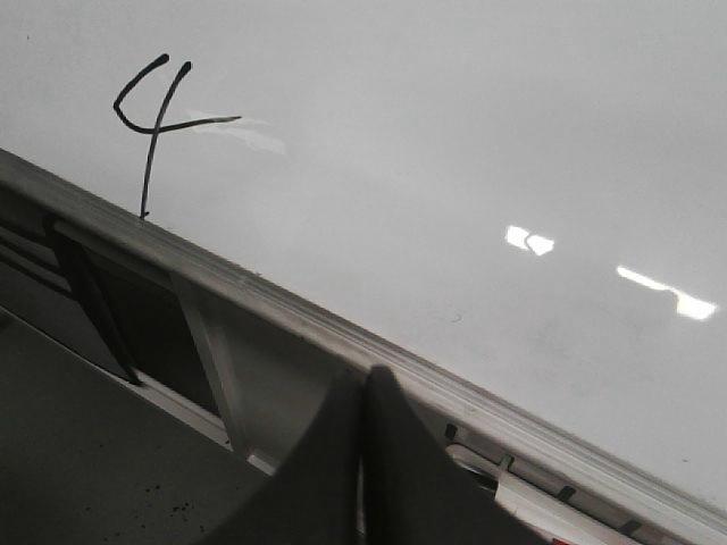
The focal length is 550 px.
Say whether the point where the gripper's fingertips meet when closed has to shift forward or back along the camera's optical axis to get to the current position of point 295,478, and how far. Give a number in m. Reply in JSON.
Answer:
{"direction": "back", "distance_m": 0.043}

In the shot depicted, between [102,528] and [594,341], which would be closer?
[594,341]

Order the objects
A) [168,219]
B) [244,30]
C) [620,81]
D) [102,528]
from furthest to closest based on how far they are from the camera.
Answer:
[102,528], [168,219], [244,30], [620,81]

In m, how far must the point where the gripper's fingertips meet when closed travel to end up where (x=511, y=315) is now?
0.14

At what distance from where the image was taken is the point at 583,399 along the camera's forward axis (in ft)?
0.78

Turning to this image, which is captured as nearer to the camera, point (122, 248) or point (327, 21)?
point (327, 21)

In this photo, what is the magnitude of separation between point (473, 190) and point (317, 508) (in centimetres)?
19.7

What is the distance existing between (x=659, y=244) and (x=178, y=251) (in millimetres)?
232

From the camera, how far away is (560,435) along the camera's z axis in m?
0.24

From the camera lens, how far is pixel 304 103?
0.27 metres

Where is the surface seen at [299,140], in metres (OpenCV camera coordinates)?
(-0.034, -0.059, 0.274)

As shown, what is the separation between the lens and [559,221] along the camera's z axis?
0.24 meters

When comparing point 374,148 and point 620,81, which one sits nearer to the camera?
point 620,81

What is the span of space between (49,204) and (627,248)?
0.31 meters

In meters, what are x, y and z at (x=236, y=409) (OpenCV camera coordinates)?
(-0.133, 0.150, 0.564)

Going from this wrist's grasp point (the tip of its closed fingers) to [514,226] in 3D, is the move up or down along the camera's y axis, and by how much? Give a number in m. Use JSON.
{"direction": "up", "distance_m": 0.047}

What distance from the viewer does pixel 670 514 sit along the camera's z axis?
226 millimetres

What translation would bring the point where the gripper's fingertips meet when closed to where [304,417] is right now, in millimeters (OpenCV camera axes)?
(-57, 109, 382)

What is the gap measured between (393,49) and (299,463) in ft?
0.71

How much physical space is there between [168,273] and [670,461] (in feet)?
0.84

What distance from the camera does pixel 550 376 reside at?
242 mm

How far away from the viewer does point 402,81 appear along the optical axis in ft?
0.84

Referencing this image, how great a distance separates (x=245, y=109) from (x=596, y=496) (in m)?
0.24

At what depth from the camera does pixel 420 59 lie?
25.1cm

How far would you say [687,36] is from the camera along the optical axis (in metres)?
0.21

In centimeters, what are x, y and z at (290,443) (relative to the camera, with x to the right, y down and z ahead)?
(-7.9, 18.4, 56.2)

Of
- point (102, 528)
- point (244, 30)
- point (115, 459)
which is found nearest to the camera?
point (244, 30)
